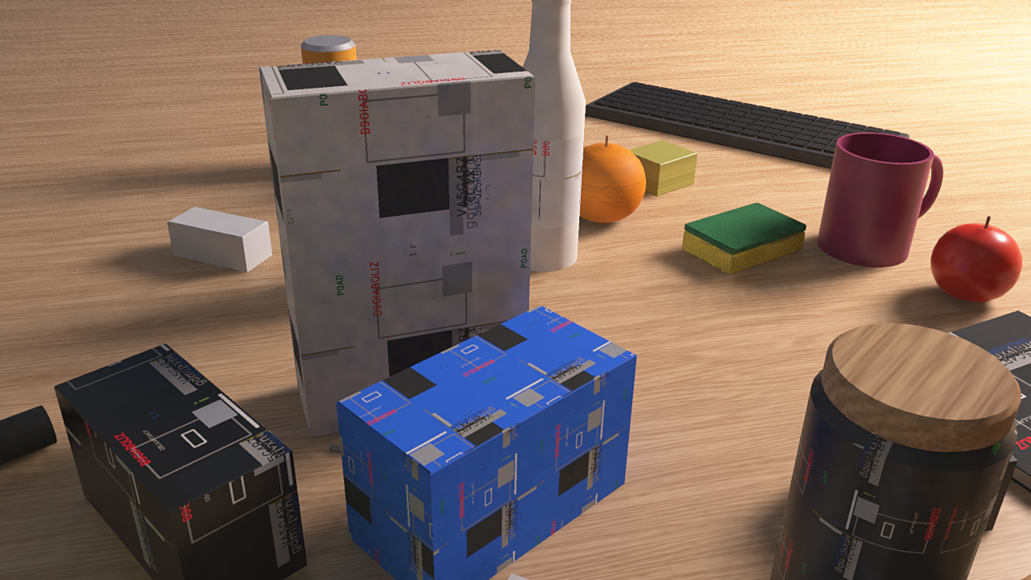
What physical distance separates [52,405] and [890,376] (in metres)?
0.504

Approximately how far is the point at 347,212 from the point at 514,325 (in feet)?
0.366

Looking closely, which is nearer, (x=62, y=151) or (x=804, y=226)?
(x=804, y=226)

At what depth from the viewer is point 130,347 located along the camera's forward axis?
2.122 ft

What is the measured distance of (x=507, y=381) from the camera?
46.0 cm

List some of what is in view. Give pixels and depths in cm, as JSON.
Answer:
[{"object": "keyboard", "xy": [727, 122], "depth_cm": 105.7}, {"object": "box", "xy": [183, 471], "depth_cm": 41.6}]

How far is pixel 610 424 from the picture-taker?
491mm

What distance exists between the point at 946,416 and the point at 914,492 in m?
0.033

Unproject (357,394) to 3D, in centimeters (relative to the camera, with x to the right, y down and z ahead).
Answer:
(-7.8, 5.2, 44.8)

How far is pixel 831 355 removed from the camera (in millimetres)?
369

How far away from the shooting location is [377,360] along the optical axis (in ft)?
1.804

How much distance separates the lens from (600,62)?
1.347m

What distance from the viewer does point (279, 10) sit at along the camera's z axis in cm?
162.4

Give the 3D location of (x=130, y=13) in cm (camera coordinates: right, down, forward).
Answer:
(-67.4, -48.4, 158.2)

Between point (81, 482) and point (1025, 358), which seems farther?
point (1025, 358)

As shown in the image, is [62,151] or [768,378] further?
[62,151]

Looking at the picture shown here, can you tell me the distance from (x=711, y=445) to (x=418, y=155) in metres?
0.252

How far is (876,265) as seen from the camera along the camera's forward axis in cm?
77.5
